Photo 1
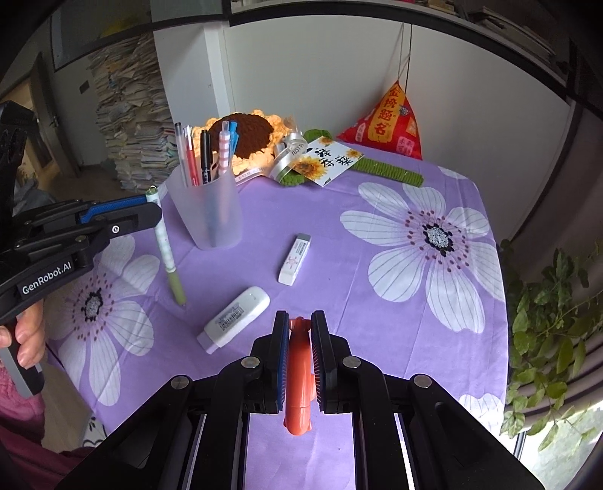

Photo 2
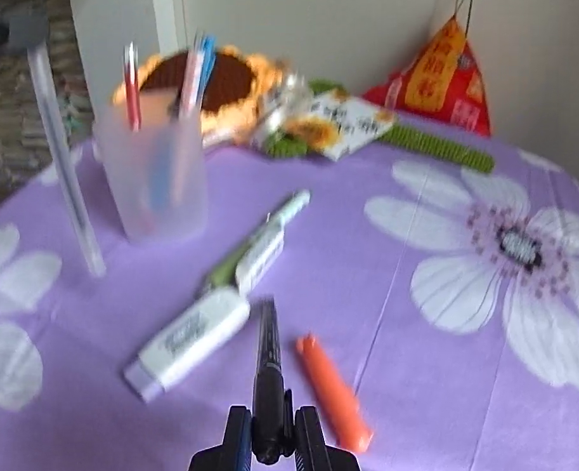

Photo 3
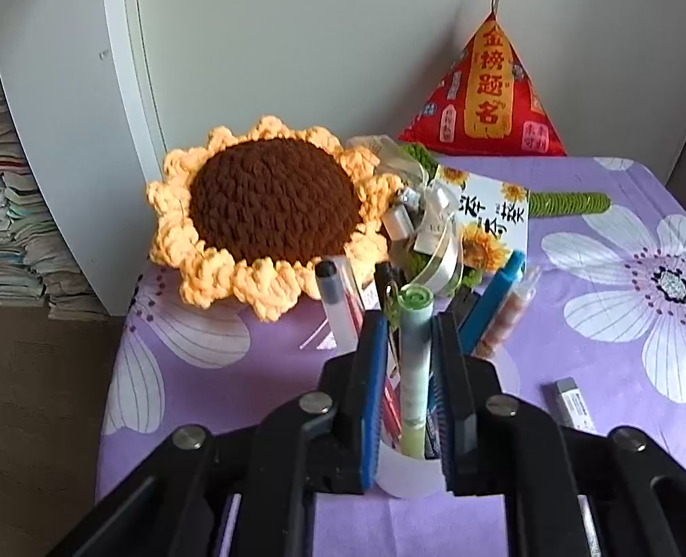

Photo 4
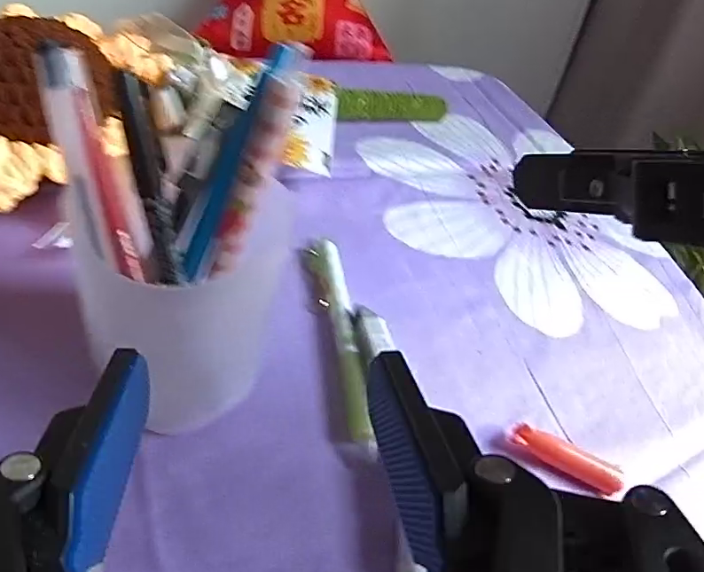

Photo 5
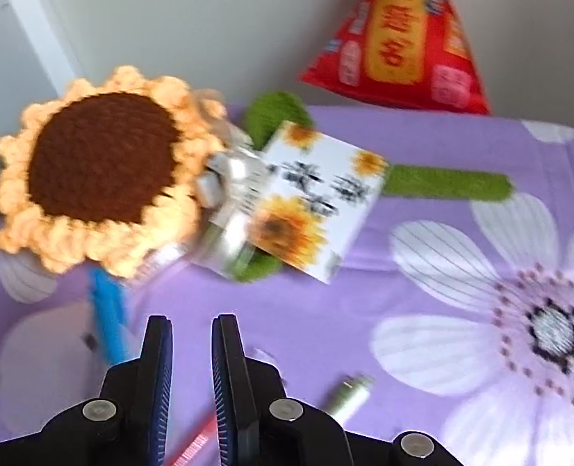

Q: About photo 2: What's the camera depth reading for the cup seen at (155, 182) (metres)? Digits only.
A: 0.242
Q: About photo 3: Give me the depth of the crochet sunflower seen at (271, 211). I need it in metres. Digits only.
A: 0.279
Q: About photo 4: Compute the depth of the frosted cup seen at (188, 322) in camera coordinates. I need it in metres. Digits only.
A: 0.157
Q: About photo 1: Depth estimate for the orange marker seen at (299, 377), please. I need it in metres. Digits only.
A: 0.105
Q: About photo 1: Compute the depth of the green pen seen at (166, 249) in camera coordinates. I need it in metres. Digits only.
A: 0.170
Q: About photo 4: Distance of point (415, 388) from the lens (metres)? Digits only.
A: 0.108
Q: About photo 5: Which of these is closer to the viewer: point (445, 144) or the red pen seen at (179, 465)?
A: red pen seen at (179, 465)
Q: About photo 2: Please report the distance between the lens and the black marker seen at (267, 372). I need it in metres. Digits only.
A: 0.131
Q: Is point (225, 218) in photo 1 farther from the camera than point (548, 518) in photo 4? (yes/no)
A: Yes
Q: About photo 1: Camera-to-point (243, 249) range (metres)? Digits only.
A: 0.269
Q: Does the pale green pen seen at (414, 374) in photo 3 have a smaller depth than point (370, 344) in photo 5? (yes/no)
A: Yes
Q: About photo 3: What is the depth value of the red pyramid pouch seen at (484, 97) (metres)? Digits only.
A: 0.456
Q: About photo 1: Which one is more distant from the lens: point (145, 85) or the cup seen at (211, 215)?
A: point (145, 85)
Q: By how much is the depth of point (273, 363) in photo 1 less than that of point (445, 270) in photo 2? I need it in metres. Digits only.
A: 0.189
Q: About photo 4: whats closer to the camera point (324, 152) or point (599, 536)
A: point (599, 536)
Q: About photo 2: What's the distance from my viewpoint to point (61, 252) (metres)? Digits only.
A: 0.271
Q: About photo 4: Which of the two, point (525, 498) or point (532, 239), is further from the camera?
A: point (532, 239)
